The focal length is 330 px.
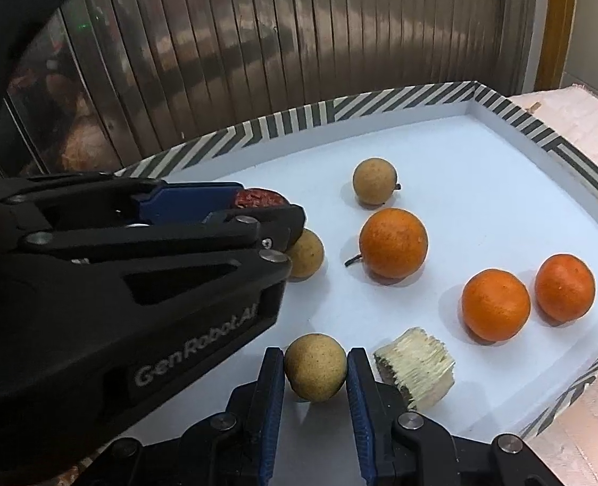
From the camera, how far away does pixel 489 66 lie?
0.461 meters

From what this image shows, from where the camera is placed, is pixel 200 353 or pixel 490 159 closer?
pixel 200 353

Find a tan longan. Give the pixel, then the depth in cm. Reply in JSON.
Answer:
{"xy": [316, 367], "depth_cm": 10.4}

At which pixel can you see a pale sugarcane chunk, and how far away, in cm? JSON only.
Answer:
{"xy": [416, 375], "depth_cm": 9.7}

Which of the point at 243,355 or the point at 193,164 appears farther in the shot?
the point at 193,164

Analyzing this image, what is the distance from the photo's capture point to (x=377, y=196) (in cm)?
17.7

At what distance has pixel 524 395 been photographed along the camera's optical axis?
105 mm

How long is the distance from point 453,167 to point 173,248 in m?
0.202

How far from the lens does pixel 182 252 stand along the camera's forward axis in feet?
0.246

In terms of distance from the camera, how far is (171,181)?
0.212 meters

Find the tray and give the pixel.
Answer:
[589, 170]

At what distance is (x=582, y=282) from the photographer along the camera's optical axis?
0.108m

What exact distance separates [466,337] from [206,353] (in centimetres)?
11.8

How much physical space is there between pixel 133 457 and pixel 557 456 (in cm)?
15.7

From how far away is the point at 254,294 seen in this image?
0.233 feet

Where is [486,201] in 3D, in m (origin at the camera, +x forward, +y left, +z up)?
(0.185, -0.119, 0.029)

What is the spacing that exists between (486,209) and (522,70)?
57.7cm

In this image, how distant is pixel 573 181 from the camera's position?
17.7 centimetres

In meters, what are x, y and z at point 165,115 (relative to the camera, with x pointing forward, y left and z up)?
(0.296, 0.135, 0.131)
